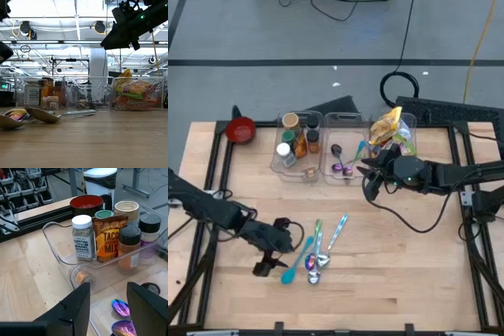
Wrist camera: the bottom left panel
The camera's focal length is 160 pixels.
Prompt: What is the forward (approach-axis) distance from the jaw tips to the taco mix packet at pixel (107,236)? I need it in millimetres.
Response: 262

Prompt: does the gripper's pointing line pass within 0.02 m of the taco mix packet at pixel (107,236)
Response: nope

